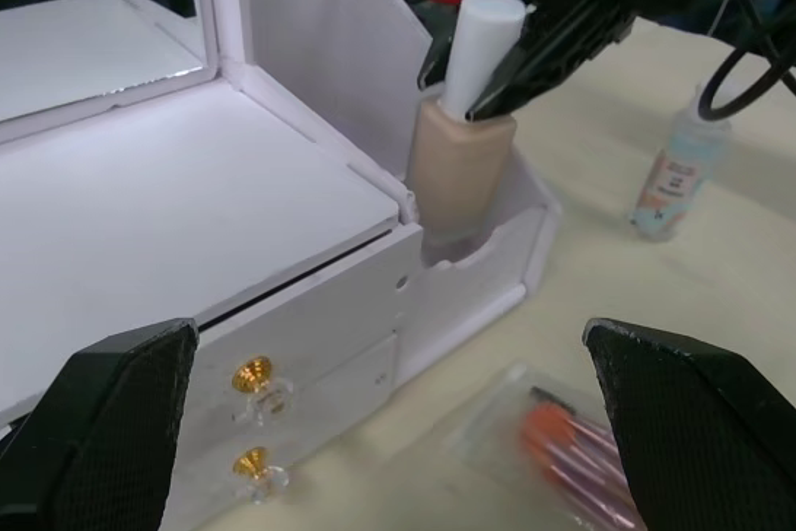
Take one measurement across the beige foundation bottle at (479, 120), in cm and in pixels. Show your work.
Real size ~ 4.2 cm
Edges: (420, 109), (515, 127)
Apparent size = sqrt((515 - 420)**2 + (127 - 109)**2) = 97 px
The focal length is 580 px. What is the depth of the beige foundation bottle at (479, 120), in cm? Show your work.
Depth = focal length * real size / apparent size = 580 * 4.2 / 97 = 25.1 cm
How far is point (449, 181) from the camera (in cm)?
26.6
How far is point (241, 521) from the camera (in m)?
0.241
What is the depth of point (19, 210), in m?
0.201
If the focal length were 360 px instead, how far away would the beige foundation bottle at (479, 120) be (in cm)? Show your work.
Depth = focal length * real size / apparent size = 360 * 4.2 / 97 = 15.6 cm
